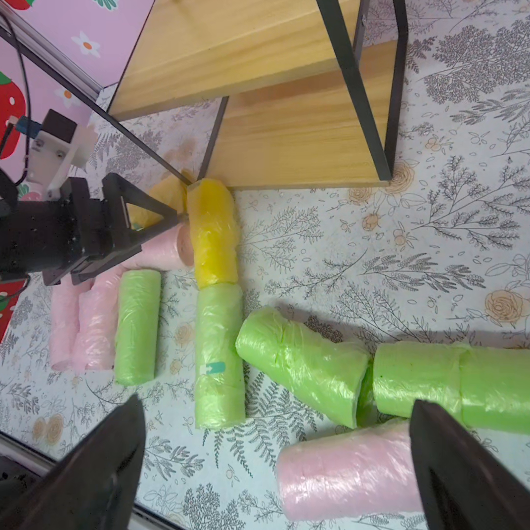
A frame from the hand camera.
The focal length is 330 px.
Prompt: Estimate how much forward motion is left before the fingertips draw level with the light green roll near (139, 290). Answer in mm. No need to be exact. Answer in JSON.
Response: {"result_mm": 310}

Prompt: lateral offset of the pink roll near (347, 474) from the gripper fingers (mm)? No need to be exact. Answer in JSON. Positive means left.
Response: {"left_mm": -57}

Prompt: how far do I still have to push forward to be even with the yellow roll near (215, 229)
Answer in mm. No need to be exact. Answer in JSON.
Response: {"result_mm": 314}

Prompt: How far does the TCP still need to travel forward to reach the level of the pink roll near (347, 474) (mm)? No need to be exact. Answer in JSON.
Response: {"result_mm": 94}

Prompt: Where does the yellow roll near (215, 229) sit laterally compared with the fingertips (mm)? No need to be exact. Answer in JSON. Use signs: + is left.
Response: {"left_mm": 75}

